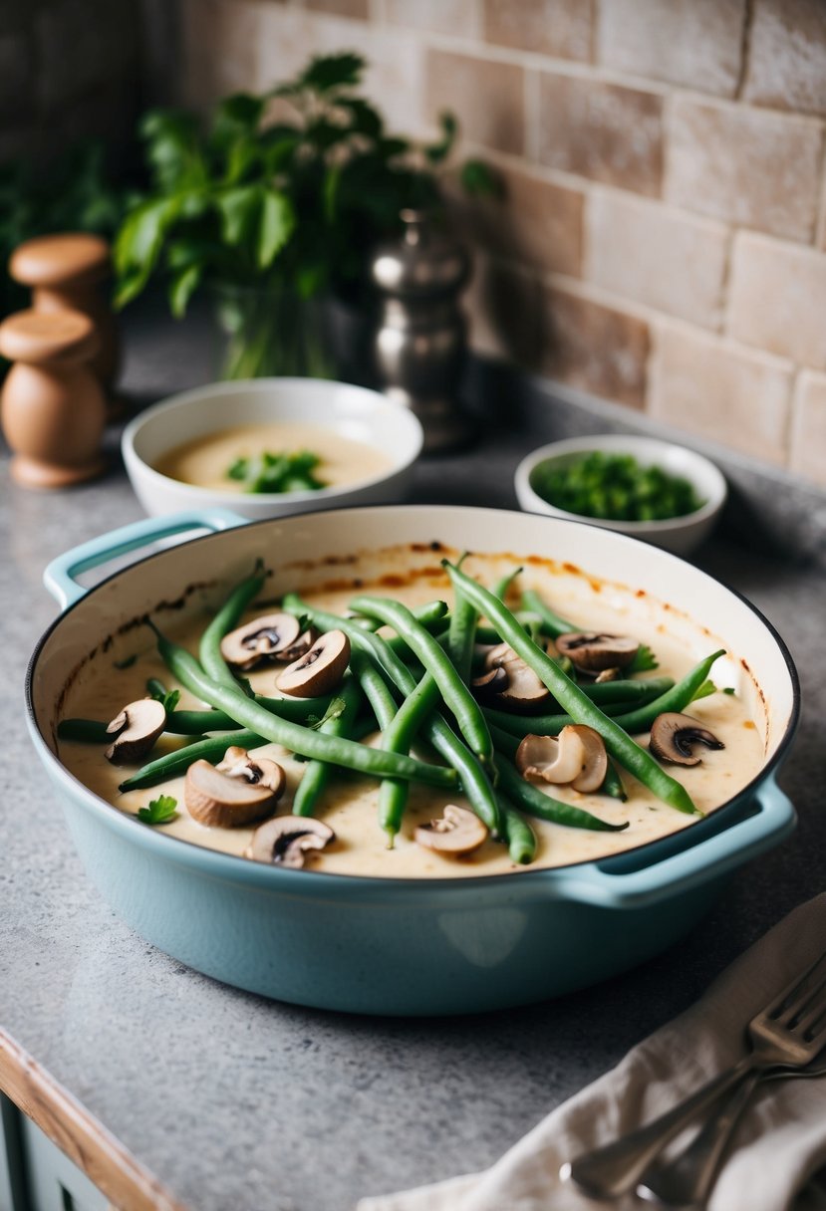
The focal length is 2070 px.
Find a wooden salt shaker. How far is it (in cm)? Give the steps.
Position in the image: (72, 287)
Edges: (41, 236), (117, 370)
Span in pixels = √((117 − 41)² + (370 − 236)²) = 154 px
Physical span ≈ 8.8 cm
Distance from the camera = focal length × physical span ÷ span in pixels = 2070 × 8.8 ÷ 154 = 118.3 cm
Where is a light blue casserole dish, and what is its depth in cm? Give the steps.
Position in the image: (372, 912)
Edges: (33, 724), (771, 846)
Span in pixels = √((771 − 33)² + (846 − 724)²) = 748 px
Physical span ≈ 27.9 cm
Distance from the camera = focal length × physical span ÷ span in pixels = 2070 × 27.9 ÷ 748 = 77.2 cm
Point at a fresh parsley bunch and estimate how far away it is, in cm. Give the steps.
Position in the image: (275, 188)
Edges: (116, 242), (453, 133)
Span in pixels = √((453 − 116)² + (242 − 133)²) = 354 px
Physical span ≈ 19.9 cm
Distance from the camera = focal length × physical span ÷ span in pixels = 2070 × 19.9 ÷ 354 = 116.4 cm
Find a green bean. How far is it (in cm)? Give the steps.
Position in the image: (296, 730)
Edges: (147, 623), (453, 786)
Span in pixels = √((453 − 147)² + (786 − 623)²) = 347 px
Physical span ≈ 13.9 cm
Distance from the camera = focal length × physical span ÷ span in pixels = 2070 × 13.9 ÷ 347 = 82.9 cm
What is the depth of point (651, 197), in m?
1.081
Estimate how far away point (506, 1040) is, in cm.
78.5
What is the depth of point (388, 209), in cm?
113.4
